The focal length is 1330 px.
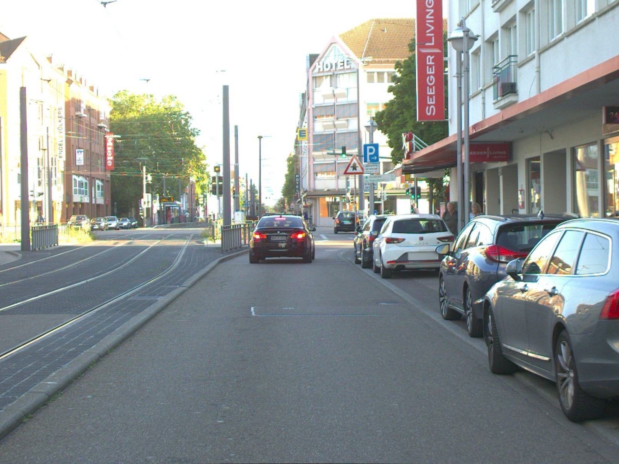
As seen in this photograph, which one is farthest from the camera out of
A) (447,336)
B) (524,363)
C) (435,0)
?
(435,0)

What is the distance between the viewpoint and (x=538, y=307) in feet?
35.2

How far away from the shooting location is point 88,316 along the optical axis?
62.6 feet

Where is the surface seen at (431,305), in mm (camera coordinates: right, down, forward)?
(1980, 1193, 21624)

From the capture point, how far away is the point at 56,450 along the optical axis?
868 centimetres

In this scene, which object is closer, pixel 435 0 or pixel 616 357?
pixel 616 357

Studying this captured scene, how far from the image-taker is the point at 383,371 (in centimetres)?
1310

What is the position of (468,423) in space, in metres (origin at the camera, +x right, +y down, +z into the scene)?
(1.17, 1.41, 9.81)

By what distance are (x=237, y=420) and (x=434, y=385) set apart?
8.98ft

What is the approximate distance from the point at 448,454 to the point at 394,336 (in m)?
8.21

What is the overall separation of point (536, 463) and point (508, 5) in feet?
101

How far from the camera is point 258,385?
38.7 feet

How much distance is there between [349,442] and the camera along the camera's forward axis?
8.88 m

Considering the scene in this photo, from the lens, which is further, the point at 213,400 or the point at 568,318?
the point at 213,400

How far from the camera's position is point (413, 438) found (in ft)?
29.5

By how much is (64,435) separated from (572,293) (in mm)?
3826

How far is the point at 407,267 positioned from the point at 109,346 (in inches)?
622

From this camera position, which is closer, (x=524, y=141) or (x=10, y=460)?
(x=10, y=460)

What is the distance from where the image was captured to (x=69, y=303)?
2199 centimetres

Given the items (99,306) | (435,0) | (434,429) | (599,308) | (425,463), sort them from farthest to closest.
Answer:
(435,0) > (99,306) > (434,429) > (599,308) > (425,463)

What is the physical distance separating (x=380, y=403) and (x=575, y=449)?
2.33 m

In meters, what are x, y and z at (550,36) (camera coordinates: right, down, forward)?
(5.93, -4.77, 32.67)

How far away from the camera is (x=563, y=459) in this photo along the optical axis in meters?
8.39
